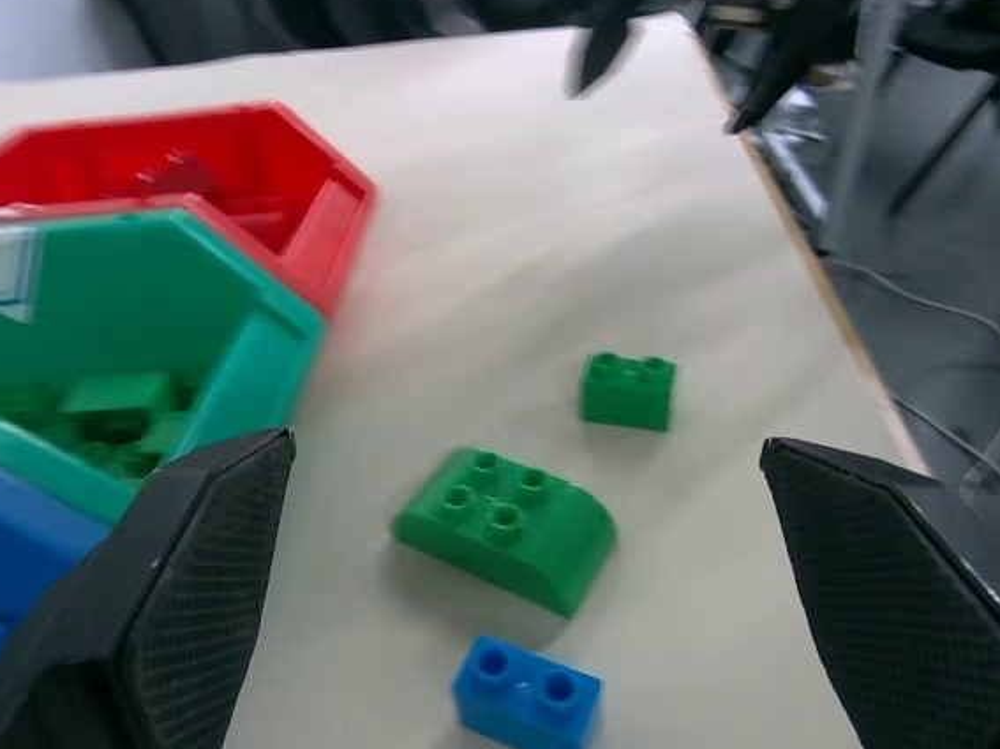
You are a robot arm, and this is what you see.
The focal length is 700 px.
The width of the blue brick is 32 millimetres.
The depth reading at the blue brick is 155 millimetres.
